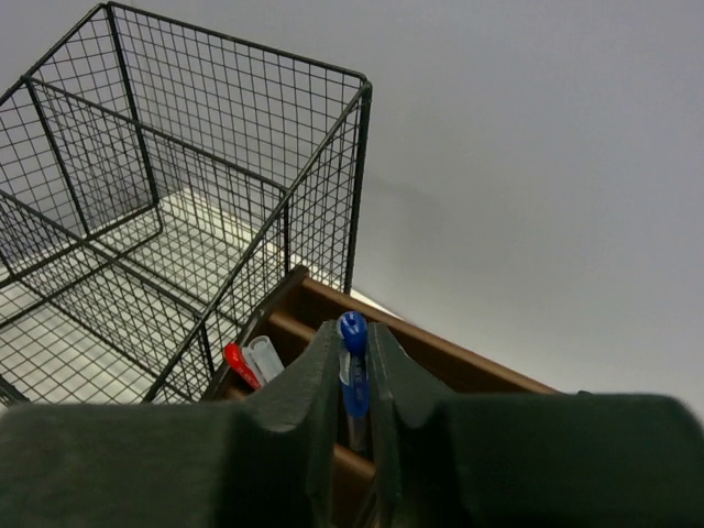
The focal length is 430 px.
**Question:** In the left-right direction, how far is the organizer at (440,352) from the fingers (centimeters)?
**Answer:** Just about 4.9 centimeters to the right.

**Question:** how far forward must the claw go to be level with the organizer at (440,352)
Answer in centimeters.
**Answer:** Looks like 4.5 centimeters.

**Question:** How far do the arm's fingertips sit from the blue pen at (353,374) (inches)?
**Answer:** About 0.6 inches from the blue pen at (353,374).

